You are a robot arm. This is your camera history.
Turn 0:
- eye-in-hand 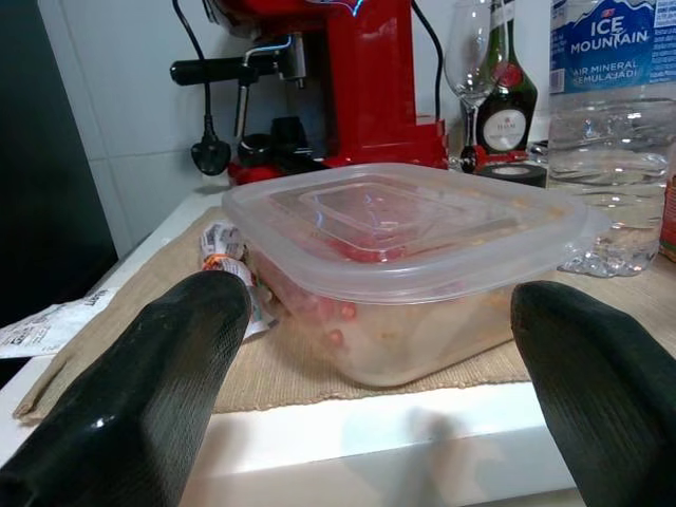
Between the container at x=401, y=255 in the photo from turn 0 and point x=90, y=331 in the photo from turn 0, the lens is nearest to the container at x=401, y=255 in the photo from turn 0.
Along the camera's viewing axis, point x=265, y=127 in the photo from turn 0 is 0.59 metres out.
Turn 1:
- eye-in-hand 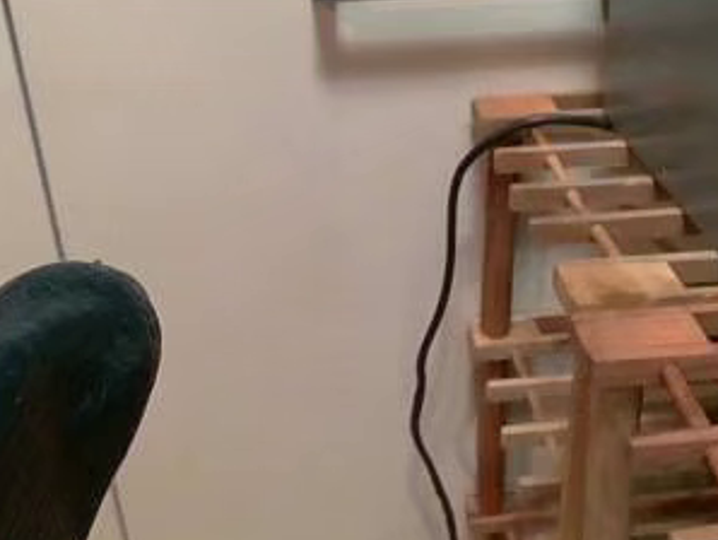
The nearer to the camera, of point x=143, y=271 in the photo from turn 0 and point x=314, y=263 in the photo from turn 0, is point x=314, y=263 in the photo from turn 0.
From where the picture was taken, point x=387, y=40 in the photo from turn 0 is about 0.44 metres away.
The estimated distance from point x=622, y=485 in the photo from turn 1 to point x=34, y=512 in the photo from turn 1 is 0.40 metres.
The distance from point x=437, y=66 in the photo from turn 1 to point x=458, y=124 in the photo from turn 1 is 0.04 metres.
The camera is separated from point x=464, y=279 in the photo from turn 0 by 0.14 metres.
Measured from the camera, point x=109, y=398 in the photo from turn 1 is 0.09 metres away.
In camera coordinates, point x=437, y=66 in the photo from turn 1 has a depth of 0.62 metres.
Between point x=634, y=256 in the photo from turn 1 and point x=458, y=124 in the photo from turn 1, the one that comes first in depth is point x=634, y=256 in the photo from turn 1.
